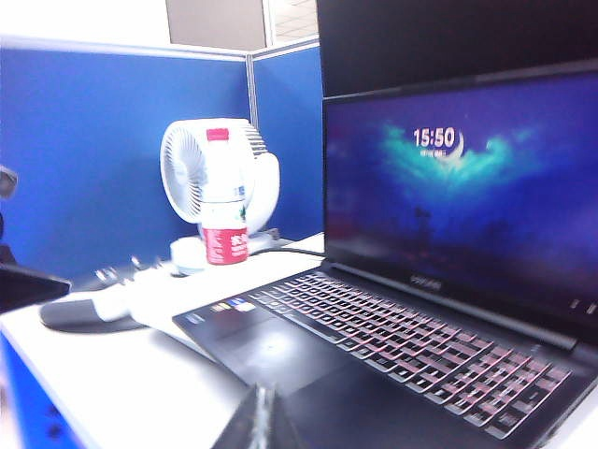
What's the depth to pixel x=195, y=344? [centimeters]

43.9 centimeters.

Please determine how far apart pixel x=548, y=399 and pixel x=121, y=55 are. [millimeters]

860 millimeters.

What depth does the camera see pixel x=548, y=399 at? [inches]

12.4 inches.

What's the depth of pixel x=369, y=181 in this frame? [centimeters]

53.5 centimeters.

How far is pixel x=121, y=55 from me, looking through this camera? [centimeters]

82.0 centimeters.

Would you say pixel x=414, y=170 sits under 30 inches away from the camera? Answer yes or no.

Yes.

